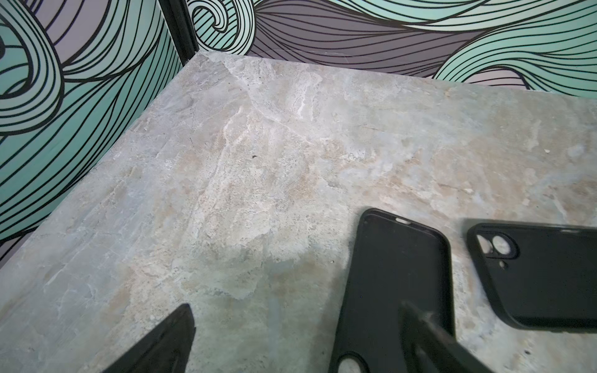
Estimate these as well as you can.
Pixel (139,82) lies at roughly 320 millimeters from the camera.
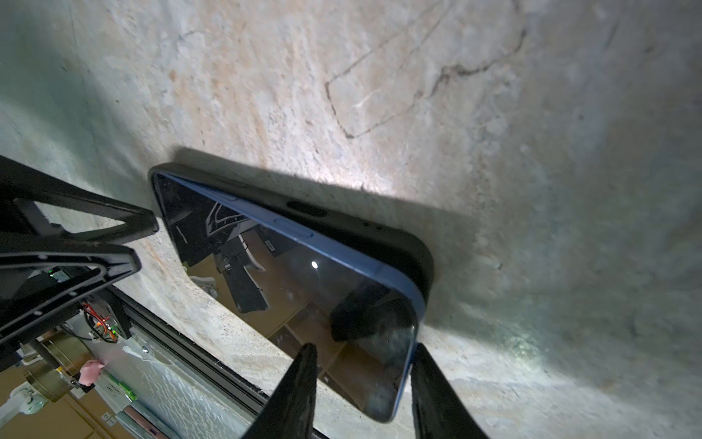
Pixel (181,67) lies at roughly 105 millimeters from the camera.
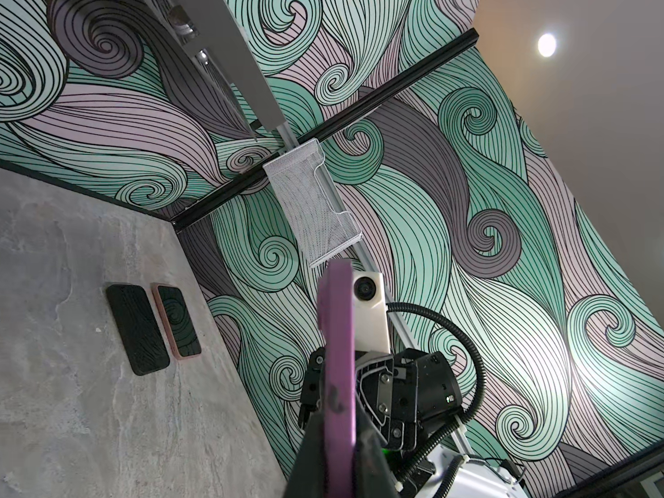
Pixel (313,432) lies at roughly 84 millimeters from the camera.
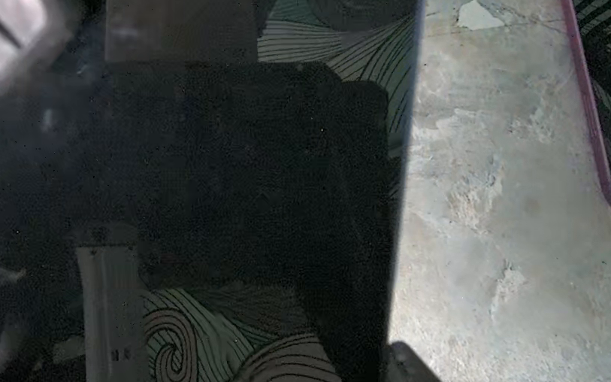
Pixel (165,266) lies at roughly 78 millimeters from the camera.
